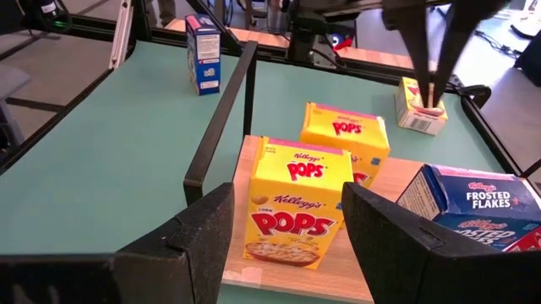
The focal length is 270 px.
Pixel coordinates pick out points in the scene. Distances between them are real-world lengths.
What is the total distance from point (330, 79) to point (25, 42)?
2810 millimetres

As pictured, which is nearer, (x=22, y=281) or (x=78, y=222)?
(x=22, y=281)

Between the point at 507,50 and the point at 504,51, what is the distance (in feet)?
0.17

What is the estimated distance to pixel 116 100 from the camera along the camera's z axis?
1.568ft

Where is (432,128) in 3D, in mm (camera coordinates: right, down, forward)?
(298, -39, 500)

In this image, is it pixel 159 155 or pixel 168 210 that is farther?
pixel 159 155

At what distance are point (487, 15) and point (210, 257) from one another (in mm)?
216

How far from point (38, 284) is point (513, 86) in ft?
11.49

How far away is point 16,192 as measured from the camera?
33.1 cm

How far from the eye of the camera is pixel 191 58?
50.2 cm

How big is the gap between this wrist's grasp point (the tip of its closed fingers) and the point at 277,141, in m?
0.10

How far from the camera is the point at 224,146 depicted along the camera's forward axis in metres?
0.42

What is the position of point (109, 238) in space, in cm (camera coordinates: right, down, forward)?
(-17.8, 9.9, 30.5)

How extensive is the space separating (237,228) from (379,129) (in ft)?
0.55

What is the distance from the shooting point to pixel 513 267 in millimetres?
41

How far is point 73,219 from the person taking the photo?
1.034ft

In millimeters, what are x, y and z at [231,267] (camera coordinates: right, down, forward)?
(-35, 110, 257)

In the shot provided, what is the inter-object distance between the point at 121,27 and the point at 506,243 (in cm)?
67.8

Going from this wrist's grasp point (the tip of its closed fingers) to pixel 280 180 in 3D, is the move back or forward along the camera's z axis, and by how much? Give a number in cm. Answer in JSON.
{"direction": "forward", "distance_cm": 7.2}

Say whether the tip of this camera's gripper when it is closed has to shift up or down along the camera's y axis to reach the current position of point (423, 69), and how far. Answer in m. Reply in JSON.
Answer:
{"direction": "up", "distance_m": 0.078}

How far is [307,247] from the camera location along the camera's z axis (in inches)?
9.06

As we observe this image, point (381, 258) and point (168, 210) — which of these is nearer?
point (381, 258)

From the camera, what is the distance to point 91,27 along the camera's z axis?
2.164 feet

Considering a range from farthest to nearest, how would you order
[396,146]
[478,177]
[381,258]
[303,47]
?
[303,47]
[396,146]
[478,177]
[381,258]

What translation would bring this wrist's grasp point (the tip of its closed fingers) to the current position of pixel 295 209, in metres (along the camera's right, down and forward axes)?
(0.008, 0.024, 0.089)

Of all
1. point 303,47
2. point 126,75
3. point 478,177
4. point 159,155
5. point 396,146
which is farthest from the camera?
point 303,47

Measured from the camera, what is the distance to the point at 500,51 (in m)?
3.08
